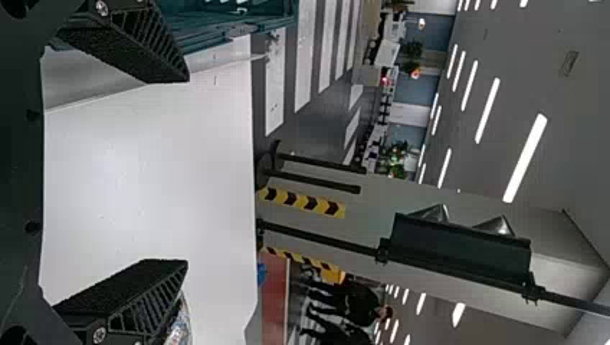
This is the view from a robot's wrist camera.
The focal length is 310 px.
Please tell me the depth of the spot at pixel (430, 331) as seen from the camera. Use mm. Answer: 5879 millimetres
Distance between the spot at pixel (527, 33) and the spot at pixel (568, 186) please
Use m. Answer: 3.011 metres
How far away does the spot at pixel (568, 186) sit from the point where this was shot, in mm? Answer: 2829 millimetres
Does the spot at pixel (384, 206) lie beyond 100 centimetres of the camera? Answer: Yes
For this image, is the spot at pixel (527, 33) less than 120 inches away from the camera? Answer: No
